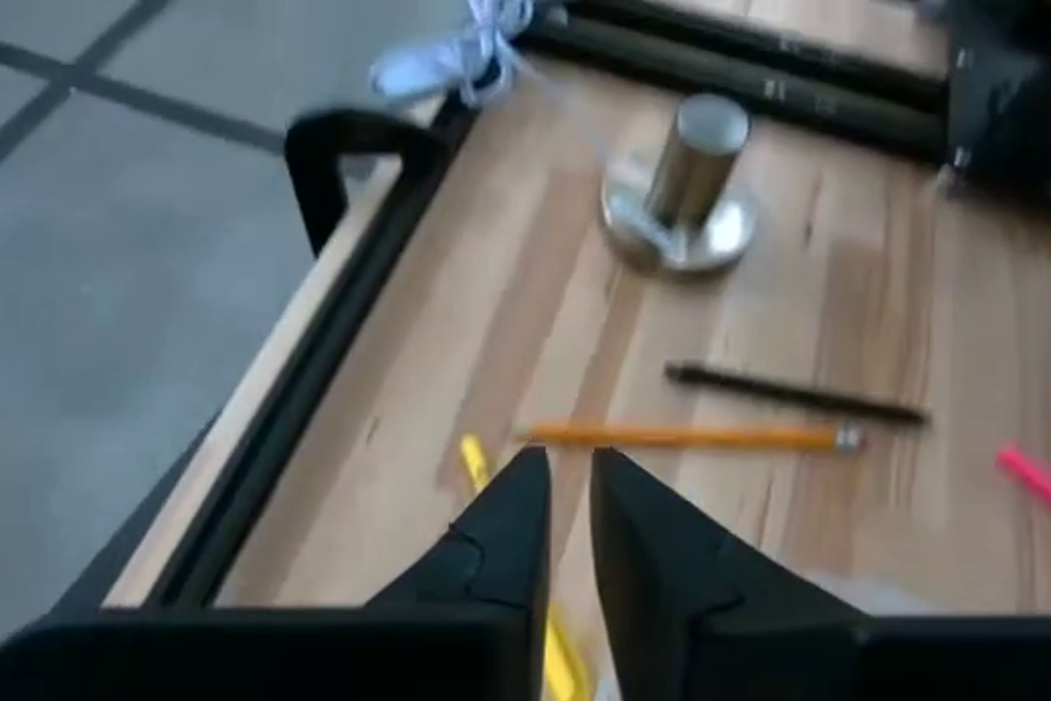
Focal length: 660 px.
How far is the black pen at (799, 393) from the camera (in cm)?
36.0
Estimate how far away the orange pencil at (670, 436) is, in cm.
35.4
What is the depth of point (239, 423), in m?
0.321
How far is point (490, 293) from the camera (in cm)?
38.4
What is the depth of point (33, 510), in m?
1.190
